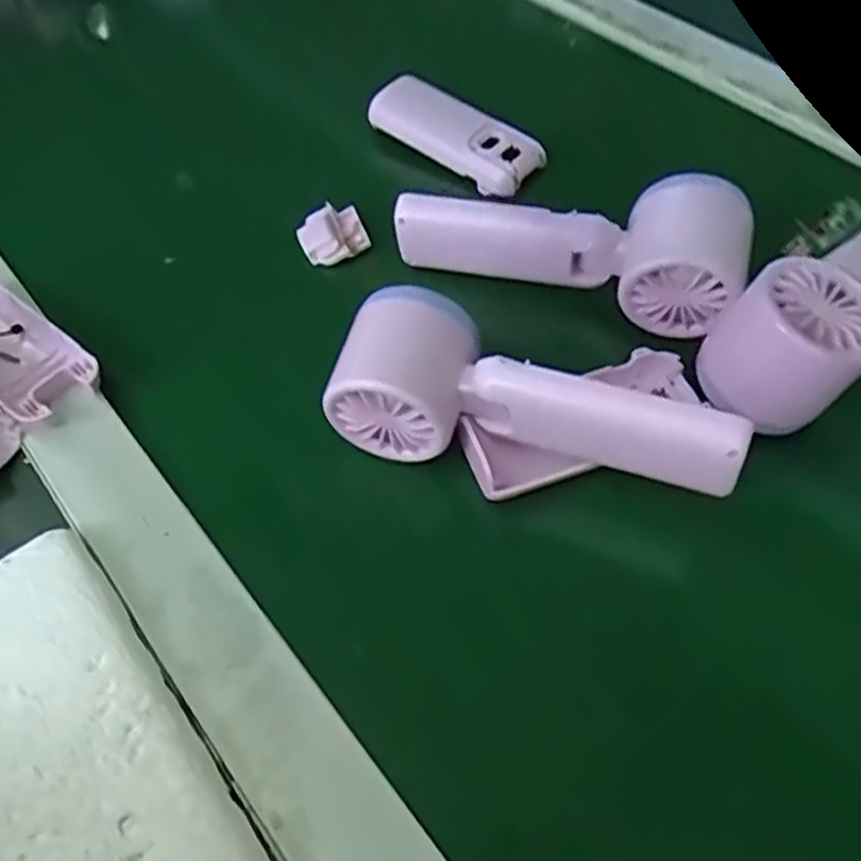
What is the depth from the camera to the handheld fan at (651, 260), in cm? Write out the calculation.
Edge pixels: (398, 249), (752, 249)
Actual size parallel to the image plane ≈ 16.9 cm
Size in the image = 752 - 398 = 354 px
Focal length ≈ 780 px
Distance = focal length * actual size / size in the image = 780 * 16.9 / 354 = 37.2 cm
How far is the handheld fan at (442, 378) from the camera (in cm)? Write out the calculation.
Edge pixels: (344, 340), (726, 496)
Actual size parallel to the image plane ≈ 16.7 cm
Size in the image = sqrt((726 - 344)^2 + (496 - 340)^2) = 413 px
Distance = focal length * actual size / size in the image = 780 * 16.7 / 413 = 31.5 cm
